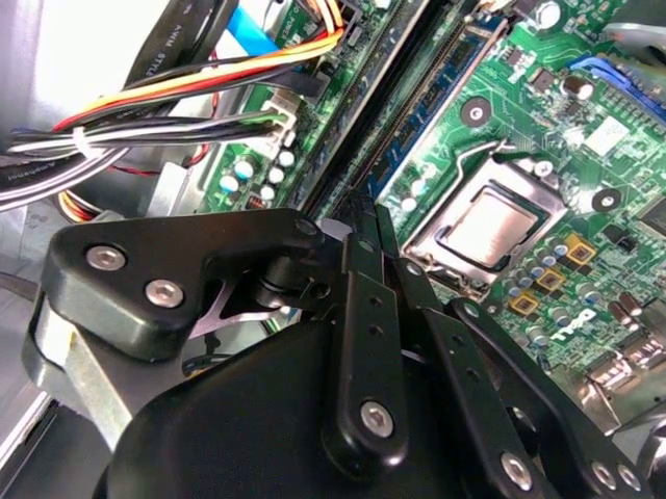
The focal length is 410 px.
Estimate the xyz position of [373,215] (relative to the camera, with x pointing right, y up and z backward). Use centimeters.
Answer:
(1.6, 1.2, -15.8)

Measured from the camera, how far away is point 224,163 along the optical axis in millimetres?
178

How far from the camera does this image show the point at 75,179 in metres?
0.13

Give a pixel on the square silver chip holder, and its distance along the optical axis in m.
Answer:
(500,222), 0.183 m

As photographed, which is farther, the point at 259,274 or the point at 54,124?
the point at 54,124

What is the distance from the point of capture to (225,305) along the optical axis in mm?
105

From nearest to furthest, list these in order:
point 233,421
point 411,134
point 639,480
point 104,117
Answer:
point 233,421
point 639,480
point 104,117
point 411,134

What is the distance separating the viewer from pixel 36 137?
4.53 inches

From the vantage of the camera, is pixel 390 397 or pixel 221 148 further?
pixel 221 148

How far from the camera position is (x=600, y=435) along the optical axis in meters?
0.09

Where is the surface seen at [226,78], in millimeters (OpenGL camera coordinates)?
(-29, 46, -112)

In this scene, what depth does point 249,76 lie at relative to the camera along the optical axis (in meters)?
0.11

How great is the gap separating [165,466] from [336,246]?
86mm

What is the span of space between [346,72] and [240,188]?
66 millimetres

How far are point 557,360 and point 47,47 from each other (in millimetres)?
301

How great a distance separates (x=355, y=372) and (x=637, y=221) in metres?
0.18

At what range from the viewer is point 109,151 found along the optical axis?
0.424 ft

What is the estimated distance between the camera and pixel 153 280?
7.6 cm
